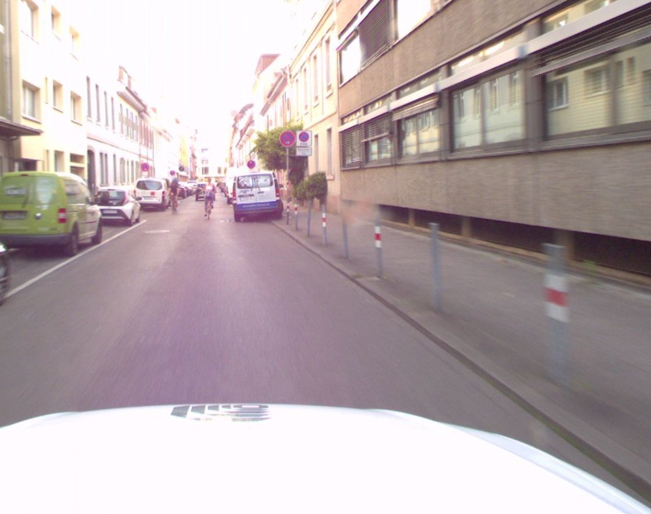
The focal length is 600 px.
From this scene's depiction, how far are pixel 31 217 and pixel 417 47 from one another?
942 centimetres

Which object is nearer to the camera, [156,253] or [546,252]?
[546,252]

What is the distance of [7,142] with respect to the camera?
17.3 m

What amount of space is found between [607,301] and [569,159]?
228 centimetres

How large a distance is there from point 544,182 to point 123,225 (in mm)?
15734

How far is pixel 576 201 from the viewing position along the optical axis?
8.55 m

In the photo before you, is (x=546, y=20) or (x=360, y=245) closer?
(x=546, y=20)

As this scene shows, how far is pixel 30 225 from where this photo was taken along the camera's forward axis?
11382 mm

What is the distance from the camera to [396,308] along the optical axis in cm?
720

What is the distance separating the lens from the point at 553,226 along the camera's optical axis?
9609 mm

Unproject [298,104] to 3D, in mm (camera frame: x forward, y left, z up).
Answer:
(34532, 1815, 8879)

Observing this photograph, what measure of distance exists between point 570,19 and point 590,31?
0.41 metres

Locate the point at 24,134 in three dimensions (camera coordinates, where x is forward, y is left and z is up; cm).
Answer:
(1777, 991, 388)

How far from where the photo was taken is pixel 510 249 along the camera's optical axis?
36.9ft

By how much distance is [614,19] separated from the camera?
24.3 ft

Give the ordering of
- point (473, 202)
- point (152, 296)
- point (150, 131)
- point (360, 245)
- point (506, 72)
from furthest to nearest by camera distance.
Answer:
point (150, 131)
point (360, 245)
point (473, 202)
point (506, 72)
point (152, 296)

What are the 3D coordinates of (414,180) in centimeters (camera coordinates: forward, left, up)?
(1480, -198, 186)

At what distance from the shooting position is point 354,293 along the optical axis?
319 inches

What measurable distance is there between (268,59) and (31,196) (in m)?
49.8

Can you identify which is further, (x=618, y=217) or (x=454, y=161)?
(x=454, y=161)

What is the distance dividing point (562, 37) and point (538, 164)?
5.98 ft

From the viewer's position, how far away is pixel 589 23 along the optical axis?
25.2 ft

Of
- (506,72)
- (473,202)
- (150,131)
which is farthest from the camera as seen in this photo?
(150,131)
